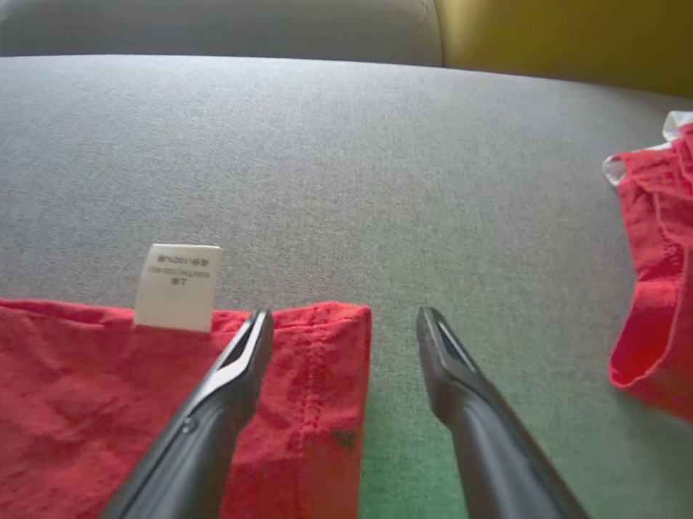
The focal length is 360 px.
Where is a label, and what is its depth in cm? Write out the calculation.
Location: (177, 287)
Endpoints: (172, 328), (182, 244)
Apparent span = sqrt((182 - 172)^2 + (328 - 244)^2) = 85 px
True span: about 3.1 cm
Distance = focal length * true span / apparent span = 360 * 3.1 / 85 = 13.1 cm
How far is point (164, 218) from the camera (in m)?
0.162
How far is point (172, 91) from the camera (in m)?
0.226
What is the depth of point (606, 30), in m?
0.339
